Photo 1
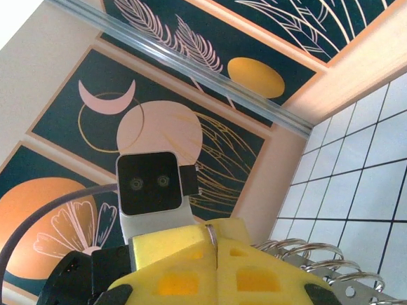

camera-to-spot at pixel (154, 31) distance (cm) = 81.8
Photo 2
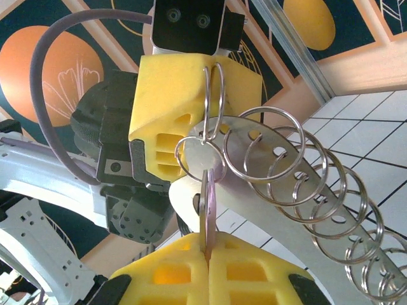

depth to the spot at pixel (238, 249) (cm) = 7.7
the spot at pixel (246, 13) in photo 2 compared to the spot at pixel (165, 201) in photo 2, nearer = spot at pixel (165, 201) in photo 2
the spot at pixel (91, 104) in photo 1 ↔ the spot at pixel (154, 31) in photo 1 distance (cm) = 28.4
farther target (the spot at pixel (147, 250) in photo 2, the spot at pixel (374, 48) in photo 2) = spot at pixel (147, 250) in photo 2
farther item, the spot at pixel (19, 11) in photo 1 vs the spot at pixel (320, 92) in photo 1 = spot at pixel (19, 11) in photo 1
